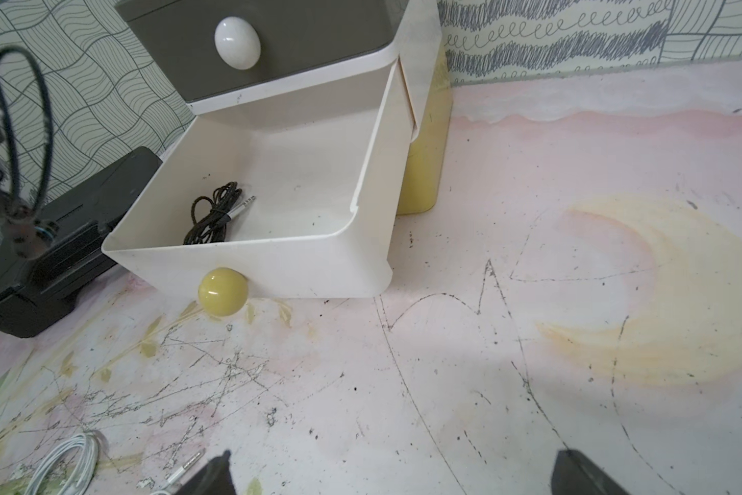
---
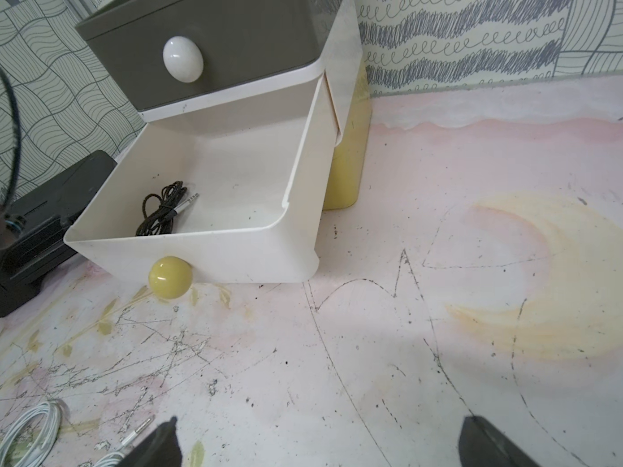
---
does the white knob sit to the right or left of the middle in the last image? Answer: Left
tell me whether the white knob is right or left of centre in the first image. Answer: Left
